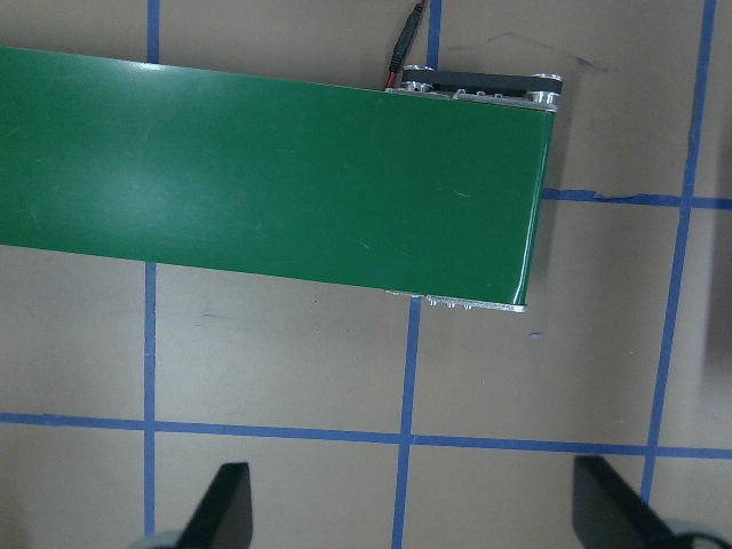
<question>From this vantage point, how far off is the point at x=347, y=300 (centimeters)? Roughly is fine.</question>
<answer>49 cm</answer>
<question>From this vantage point, how far off is the point at x=445, y=65 (centimeters)? Roughly is fine.</question>
<answer>46 cm</answer>
<question>From this vantage point, how far off is the point at x=150, y=448 (centimeters)? Roughly is fine.</question>
<answer>51 cm</answer>
<question>From this vantage point, how far off is the point at x=328, y=21 (centimeters)? Roughly is fine.</question>
<answer>45 cm</answer>
